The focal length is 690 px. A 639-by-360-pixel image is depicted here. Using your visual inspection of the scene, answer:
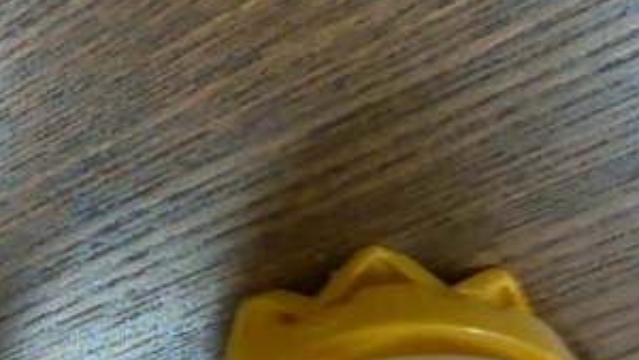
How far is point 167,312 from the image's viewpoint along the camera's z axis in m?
0.091

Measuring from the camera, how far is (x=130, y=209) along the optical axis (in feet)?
0.275

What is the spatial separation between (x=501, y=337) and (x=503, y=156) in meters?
0.021

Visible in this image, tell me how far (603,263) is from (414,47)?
39 mm

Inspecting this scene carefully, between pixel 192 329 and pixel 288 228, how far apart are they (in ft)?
0.065

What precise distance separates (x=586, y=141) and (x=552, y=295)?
22 mm

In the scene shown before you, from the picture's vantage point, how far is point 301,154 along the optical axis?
0.082 metres

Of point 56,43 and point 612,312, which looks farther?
point 612,312

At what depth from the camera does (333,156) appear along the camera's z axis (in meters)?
0.082

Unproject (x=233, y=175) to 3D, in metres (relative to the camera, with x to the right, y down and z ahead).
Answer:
(-0.010, -0.001, 0.083)

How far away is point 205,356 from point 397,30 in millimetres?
50

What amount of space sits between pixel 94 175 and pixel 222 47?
0.022m

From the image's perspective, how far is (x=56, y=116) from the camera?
7.8cm

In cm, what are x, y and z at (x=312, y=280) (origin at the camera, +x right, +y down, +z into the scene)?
(-0.1, 1.3, 9.0)

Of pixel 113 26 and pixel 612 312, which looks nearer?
pixel 113 26

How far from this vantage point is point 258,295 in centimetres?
9.0

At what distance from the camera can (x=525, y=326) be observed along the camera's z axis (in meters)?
0.081

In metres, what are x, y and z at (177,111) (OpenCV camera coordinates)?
(-0.016, -0.008, 0.079)

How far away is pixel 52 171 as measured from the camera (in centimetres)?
8.1

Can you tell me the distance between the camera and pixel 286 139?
8.1 cm
